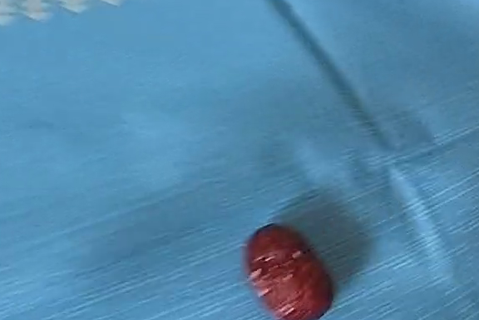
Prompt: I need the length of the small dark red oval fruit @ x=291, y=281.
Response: 0.032 meters.

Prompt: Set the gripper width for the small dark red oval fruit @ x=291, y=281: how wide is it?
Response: 0.021 meters.

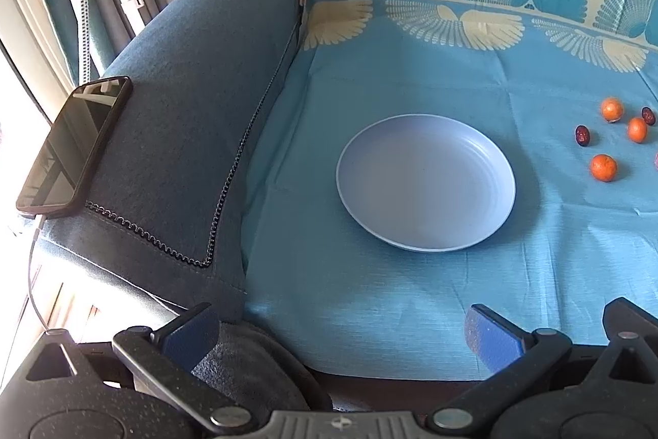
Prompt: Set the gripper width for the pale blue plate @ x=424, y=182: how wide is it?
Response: 0.199 meters.

